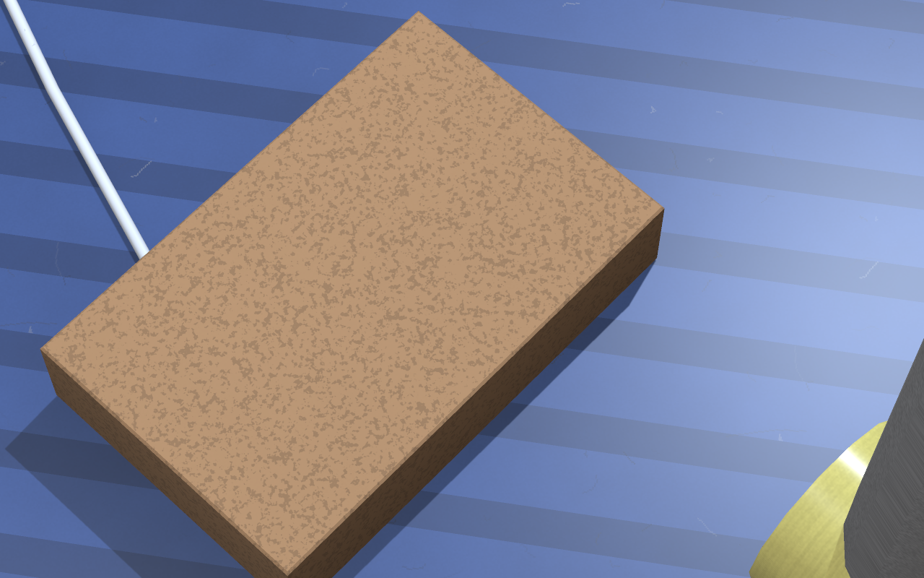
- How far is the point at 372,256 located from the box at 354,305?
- roughly 0.017 m
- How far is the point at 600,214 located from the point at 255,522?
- roughly 0.141 m
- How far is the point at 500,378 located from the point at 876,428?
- roughly 0.163 m
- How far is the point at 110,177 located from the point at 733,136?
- roughly 0.200 m
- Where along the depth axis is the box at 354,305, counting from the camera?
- roughly 0.737 m
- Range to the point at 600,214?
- roughly 0.751 m
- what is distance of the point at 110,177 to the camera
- roughly 0.796 m
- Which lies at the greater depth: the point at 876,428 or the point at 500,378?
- the point at 500,378
